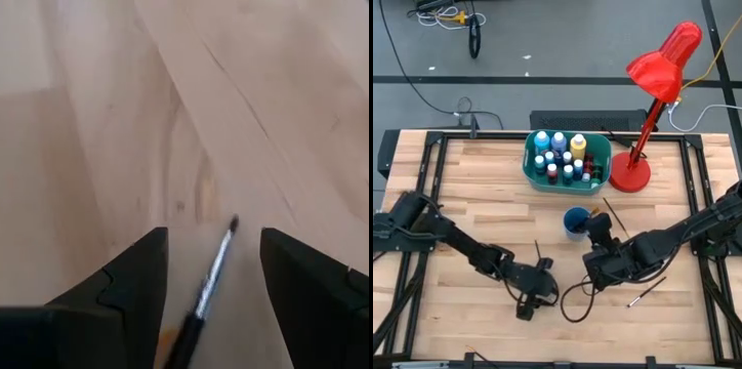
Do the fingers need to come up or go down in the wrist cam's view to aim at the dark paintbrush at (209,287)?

down

